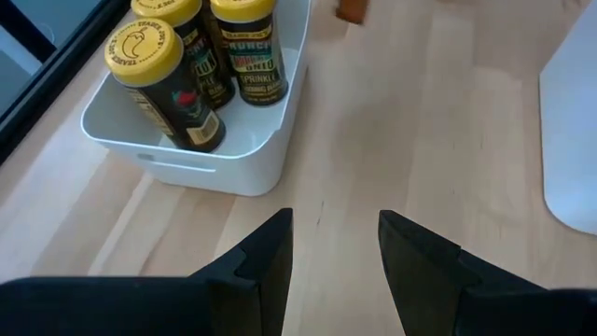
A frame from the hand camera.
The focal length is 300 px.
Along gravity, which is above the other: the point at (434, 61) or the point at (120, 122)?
The one that's higher is the point at (120, 122).
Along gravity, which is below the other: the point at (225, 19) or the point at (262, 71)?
The one that's lower is the point at (262, 71).
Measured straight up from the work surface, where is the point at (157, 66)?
The point at (157, 66) is 10.8 cm above the work surface.
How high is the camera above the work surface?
The lens's height over the work surface is 24.0 cm.
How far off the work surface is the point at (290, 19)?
Measured up from the work surface, the point at (290, 19) is at 4.1 cm.
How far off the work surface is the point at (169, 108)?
Relative to the work surface, the height of the point at (169, 108) is 7.1 cm.
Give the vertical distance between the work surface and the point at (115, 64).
Measured up from the work surface, the point at (115, 64) is at 11.1 cm.
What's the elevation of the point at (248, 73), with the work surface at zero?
Relative to the work surface, the height of the point at (248, 73) is 4.8 cm.
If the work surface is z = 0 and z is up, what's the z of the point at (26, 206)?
Measured up from the work surface, the point at (26, 206) is at 0.0 cm.
